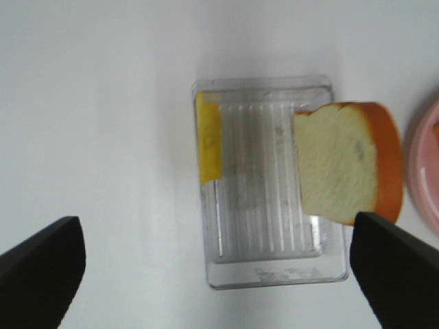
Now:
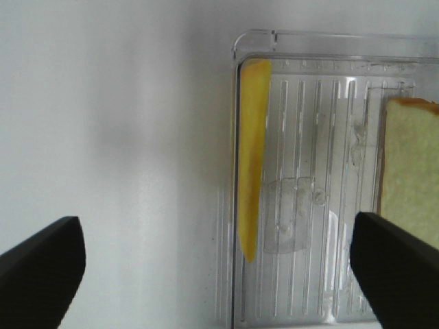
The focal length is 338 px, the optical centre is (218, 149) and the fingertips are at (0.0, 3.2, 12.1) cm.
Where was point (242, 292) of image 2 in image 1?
[218, 237]
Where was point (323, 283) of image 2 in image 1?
[269, 229]
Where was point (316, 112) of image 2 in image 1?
[251, 123]
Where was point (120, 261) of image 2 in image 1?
[140, 219]
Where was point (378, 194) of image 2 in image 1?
[297, 170]
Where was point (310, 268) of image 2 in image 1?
[260, 220]
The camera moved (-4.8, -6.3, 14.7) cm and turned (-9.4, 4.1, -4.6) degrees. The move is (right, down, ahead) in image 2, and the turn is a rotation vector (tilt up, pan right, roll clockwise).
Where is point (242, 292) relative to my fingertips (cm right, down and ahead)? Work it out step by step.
Same point in image 1: (218, 237)
Lens distortion: small
Corrected for the turn = (218, 237) rotated by (9.4, -4.1, 4.6) degrees = (189, 179)
Parallax in y = 179 - 292 = -113 px
Pixels from centre = 179 - 149 = 30 px
Depth = (focal length * move down - pixels from centre * move ahead) / parallax = (338 * (-6.3) - 30 * 14.7) / (-113) = (-2129.4 - 441) / (-113) = -2570.4 / (-113) = 22.7 cm
Right of the camera = (x - centre x) * depth / focal length = (242 - 218) * 22.7 / 338 = 1.6 cm
Down from the camera = (y - centre y) * depth / focal length = (292 - 149) * 22.7 / 338 = 9.6 cm
Offset = (right, down, depth) - fingertips = (1.6, 9.6, 22.7) - (0.0, 3.2, 12.1) = (1.6, 6.4, 10.6) cm
Between the fingers? no
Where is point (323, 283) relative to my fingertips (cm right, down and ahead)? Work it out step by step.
Same point in image 1: (269, 229)
Lens distortion: small
Corrected for the turn = (269, 229) rotated by (9.4, -4.1, 4.6) degrees = (239, 175)
Parallax in y = 175 - 283 = -108 px
Pixels from centre = 175 - 149 = 26 px
Depth = (focal length * move down - pixels from centre * move ahead) / parallax = (338 * (-6.3) - 26 * 14.7) / (-108) = (-2129.4 - 382.2) / (-108) = -2511.6 / (-108) = 23.3 cm
Right of the camera = (x - centre x) * depth / focal length = (323 - 218) * 23.3 / 338 = 7.2 cm
Down from the camera = (y - centre y) * depth / focal length = (283 - 149) * 23.3 / 338 = 9.2 cm
Offset = (right, down, depth) - fingertips = (7.2, 9.2, 23.3) - (0.0, 3.2, 12.1) = (7.2, 6.0, 11.2) cm
Between the fingers? no
